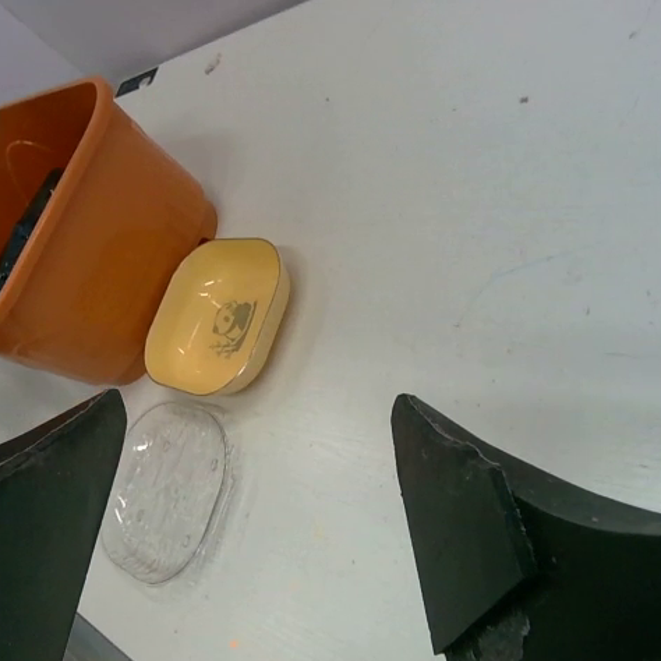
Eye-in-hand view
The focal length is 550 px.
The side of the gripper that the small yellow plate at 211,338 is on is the left.
